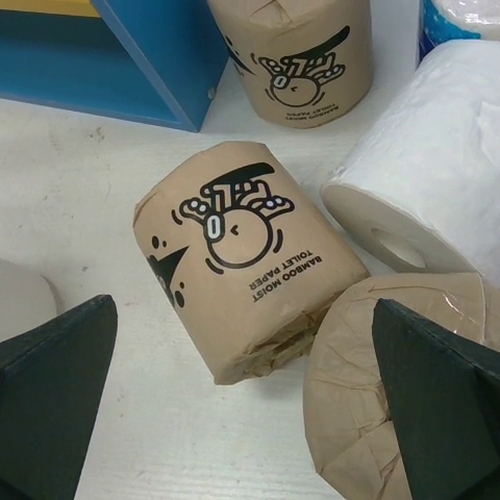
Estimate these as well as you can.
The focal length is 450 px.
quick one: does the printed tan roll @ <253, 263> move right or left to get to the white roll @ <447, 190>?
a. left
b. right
b.
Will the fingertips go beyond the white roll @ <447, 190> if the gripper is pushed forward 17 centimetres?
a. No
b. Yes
b.
